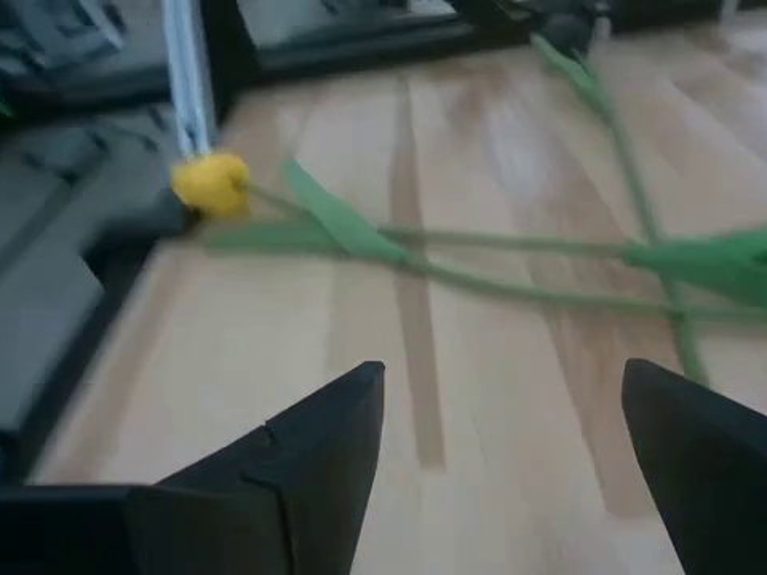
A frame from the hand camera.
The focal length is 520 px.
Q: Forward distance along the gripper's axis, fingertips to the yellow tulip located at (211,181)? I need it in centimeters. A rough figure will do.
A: Roughly 18 cm.
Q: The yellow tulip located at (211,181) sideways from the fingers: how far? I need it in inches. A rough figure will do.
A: Roughly 6 in to the left for the yellow tulip located at (211,181).
